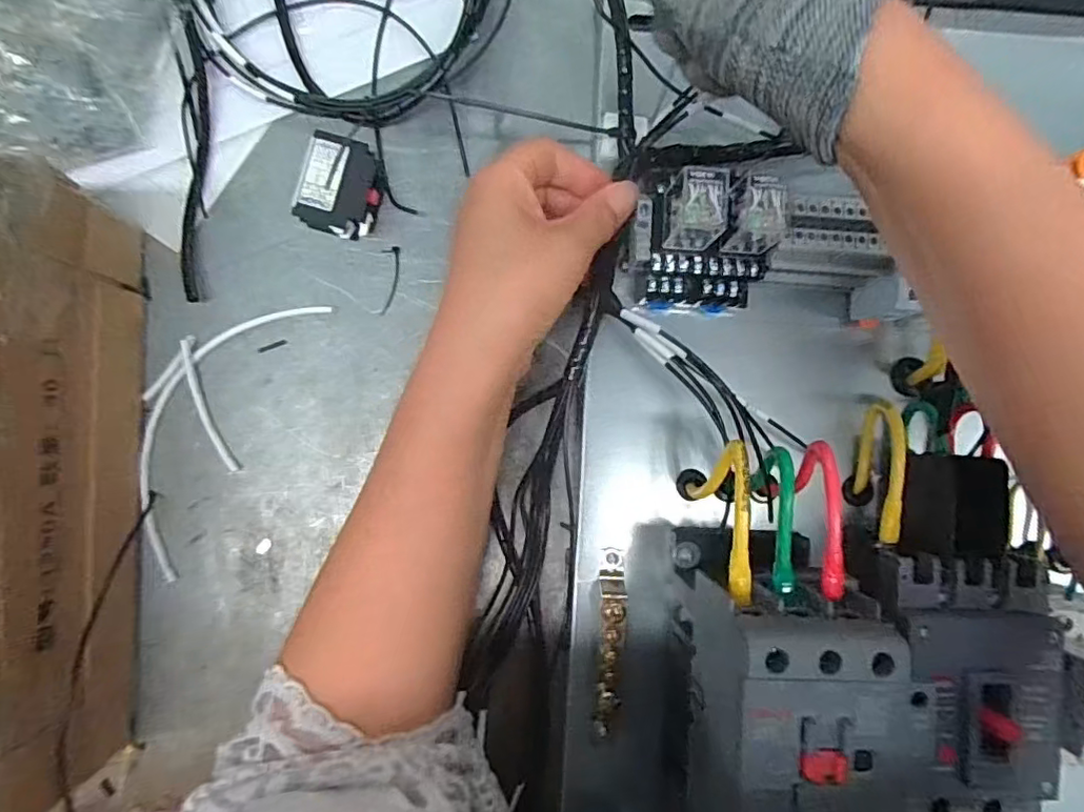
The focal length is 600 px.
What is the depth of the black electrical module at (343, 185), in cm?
32.6
